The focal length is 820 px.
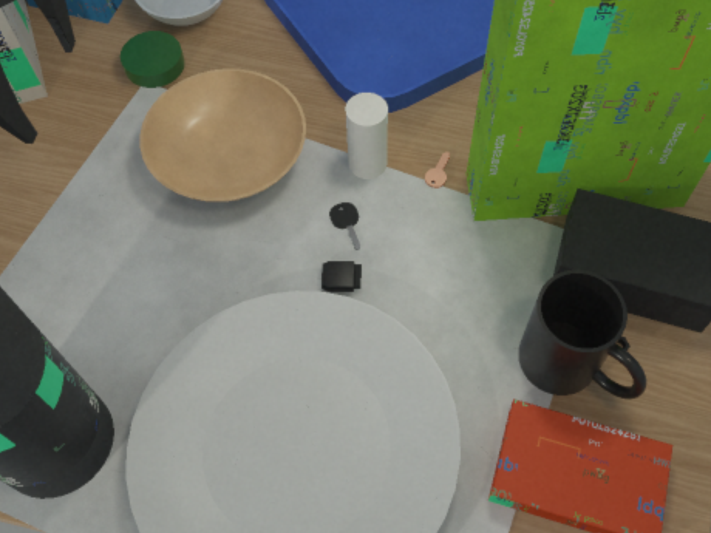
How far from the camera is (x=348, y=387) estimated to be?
2.219ft

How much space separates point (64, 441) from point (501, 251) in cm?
38.8

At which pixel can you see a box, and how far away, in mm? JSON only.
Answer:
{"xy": [648, 257], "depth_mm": 673}

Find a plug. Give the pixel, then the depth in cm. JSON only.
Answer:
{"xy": [340, 275], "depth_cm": 71.7}

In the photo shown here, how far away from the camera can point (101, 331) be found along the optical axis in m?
0.710

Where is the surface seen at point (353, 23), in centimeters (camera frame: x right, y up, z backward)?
(-0.3, 25.9, -86.7)

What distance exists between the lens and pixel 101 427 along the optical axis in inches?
25.08

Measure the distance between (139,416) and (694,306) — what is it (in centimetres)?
45.1

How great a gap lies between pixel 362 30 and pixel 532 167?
287mm

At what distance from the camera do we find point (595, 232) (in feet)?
2.247

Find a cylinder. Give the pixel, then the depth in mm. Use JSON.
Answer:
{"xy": [367, 135], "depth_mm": 714}

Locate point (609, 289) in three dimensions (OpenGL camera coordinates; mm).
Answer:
(193, -18, -615)

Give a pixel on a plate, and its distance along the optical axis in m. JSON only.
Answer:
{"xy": [292, 450], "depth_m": 0.654}

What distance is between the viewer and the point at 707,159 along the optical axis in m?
0.684

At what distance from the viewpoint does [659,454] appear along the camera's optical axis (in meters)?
0.625

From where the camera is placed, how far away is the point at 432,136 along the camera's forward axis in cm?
80.0

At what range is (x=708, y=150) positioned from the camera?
67.1 centimetres
